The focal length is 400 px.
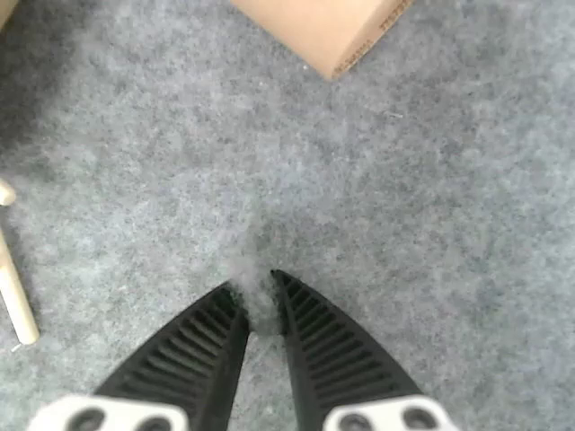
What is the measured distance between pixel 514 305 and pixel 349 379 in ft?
0.21

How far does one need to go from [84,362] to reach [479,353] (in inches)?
4.84

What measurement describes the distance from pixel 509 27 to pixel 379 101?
4.5cm

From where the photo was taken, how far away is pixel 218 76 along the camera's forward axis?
129 millimetres

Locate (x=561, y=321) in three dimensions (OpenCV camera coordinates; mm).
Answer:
(80, 32, 123)

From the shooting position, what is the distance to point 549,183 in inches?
4.83

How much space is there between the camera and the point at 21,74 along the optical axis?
0.13 metres

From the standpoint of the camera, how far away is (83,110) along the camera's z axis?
131mm

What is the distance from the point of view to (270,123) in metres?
0.13

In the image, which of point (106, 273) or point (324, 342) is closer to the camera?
point (324, 342)

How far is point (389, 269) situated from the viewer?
4.85 inches

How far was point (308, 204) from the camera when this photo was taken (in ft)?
0.41

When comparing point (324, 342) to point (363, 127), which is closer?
point (324, 342)

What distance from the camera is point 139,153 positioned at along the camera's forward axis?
0.426 feet

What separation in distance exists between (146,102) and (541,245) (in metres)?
0.13

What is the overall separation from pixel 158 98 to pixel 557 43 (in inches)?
4.90

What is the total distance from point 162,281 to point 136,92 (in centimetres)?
6.1

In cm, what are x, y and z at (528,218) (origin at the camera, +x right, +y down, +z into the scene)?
(7.0, 0.1, 12.3)

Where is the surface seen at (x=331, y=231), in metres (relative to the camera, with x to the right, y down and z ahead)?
(0.011, 0.005, 0.124)

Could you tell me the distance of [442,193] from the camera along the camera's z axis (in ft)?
0.41
